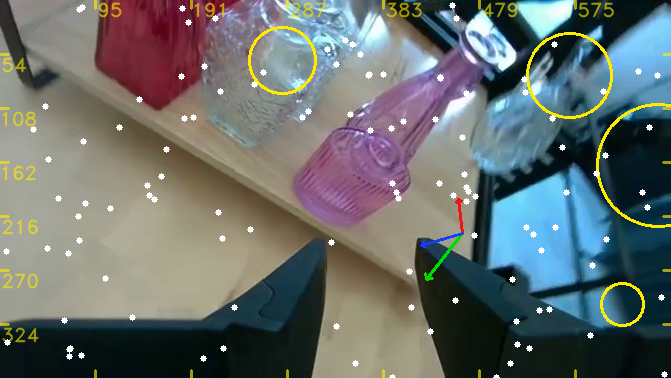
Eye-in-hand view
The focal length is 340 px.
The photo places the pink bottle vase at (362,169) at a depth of 228 mm.
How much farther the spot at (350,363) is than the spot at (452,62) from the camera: 53 mm.
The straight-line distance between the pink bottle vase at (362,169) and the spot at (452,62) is 97 mm.
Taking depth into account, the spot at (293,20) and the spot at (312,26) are 10 mm apart.
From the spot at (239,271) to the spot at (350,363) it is 122 mm.
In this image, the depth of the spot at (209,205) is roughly 282 mm.
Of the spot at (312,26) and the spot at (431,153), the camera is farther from the spot at (431,153).
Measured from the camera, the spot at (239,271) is 272 mm away.
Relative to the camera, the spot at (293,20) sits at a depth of 186 mm.
